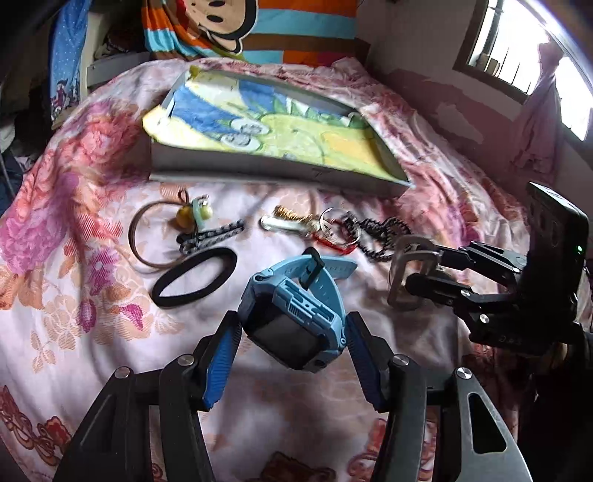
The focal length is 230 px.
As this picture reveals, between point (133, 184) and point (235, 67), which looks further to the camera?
point (235, 67)

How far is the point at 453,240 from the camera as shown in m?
0.273

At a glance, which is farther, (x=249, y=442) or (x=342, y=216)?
(x=342, y=216)

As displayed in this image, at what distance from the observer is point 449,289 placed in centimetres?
13.8

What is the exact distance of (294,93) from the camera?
352 millimetres

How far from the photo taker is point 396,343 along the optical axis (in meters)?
0.147

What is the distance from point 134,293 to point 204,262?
5.8 cm

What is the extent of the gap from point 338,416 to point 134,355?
0.359 feet

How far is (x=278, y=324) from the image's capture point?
0.095m

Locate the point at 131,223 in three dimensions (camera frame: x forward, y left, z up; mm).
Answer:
(125, 109, 23)

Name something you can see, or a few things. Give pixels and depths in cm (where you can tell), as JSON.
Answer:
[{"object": "blue smartwatch", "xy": [292, 315], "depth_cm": 9.2}, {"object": "window", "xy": [519, 44]}, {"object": "brown bangle", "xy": [138, 237]}, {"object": "black hair band", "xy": [195, 276]}, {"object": "striped monkey pillow", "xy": [230, 26]}, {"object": "floral bedspread", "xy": [74, 296]}]

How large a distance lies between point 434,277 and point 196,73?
441 millimetres

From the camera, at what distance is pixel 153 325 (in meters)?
0.106

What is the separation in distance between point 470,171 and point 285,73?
3.382 ft

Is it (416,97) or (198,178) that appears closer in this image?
(198,178)

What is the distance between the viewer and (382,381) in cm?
6.6

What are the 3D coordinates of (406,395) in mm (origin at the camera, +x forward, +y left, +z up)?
(54, -35, -42)

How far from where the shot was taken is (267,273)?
10.6 centimetres
